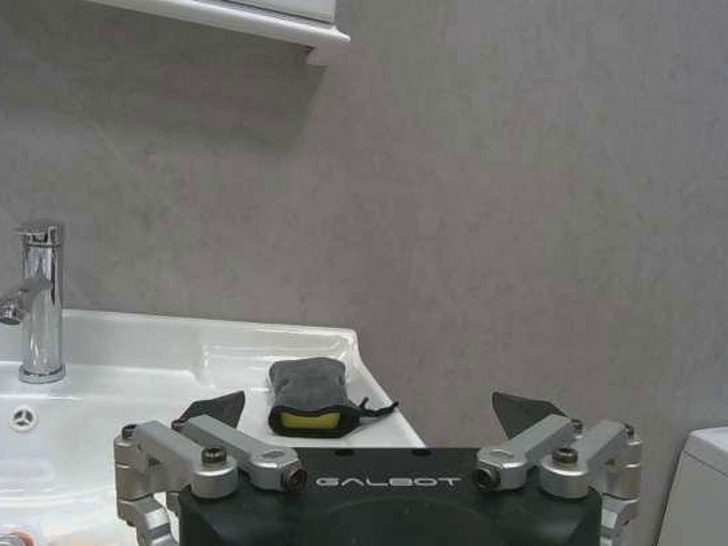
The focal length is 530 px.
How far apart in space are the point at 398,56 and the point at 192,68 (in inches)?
11.12

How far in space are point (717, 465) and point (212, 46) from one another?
3.505 ft

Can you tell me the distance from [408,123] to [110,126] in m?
0.404

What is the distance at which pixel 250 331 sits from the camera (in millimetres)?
728

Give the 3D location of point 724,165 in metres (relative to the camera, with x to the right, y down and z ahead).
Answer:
(0.625, -0.187, 0.929)

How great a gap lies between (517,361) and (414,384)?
18.5cm

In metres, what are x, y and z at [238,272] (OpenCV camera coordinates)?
(-0.177, -0.001, 0.734)

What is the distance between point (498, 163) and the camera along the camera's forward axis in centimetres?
81.4

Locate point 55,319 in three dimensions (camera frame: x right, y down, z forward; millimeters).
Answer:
(-367, 55, 606)

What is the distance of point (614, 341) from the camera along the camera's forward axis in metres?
0.933

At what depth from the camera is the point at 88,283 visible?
2.236 feet

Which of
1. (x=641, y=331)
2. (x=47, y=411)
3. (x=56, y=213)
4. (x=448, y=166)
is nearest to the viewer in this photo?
(x=47, y=411)

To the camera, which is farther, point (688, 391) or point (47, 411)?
point (688, 391)

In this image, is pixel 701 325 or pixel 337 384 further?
pixel 701 325

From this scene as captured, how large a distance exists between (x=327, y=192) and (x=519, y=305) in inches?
14.64

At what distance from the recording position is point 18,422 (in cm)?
56.5

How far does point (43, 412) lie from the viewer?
574mm

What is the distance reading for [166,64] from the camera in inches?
26.08

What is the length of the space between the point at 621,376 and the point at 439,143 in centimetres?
54.2

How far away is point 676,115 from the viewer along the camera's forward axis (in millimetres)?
885

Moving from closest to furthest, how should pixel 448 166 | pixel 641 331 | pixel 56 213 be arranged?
pixel 56 213
pixel 448 166
pixel 641 331

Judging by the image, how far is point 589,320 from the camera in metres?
0.910

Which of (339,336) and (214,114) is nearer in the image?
(214,114)
